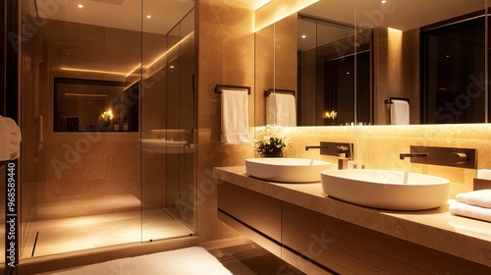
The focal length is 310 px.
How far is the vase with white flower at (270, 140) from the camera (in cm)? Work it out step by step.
Edge pixels: (254, 140), (288, 140)
Actual size ~ 31.1 cm
Size in the image = 288 - 254 = 34 px
Depth = focal length * actual size / size in the image = 310 * 31.1 / 34 = 283.6 cm
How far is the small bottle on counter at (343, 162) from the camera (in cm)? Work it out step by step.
Edge pixels: (342, 152), (342, 169)
Actual size ~ 11.9 cm
Size in the image = 169 - 152 = 17 px
Depth = focal length * actual size / size in the image = 310 * 11.9 / 17 = 217.0 cm
